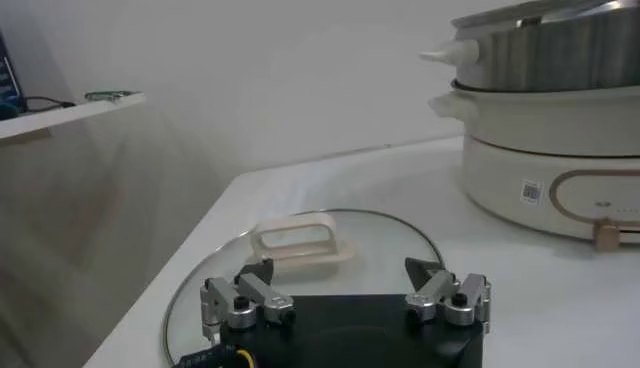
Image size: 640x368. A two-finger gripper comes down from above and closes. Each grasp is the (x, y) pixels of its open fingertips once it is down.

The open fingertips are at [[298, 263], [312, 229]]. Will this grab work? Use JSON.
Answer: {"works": true}

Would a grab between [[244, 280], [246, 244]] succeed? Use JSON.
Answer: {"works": false, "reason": "slips"}

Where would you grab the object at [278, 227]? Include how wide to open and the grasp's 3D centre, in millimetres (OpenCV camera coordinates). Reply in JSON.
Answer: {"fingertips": [[273, 261], [306, 232]], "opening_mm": 54, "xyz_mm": [-33, 61, 338]}

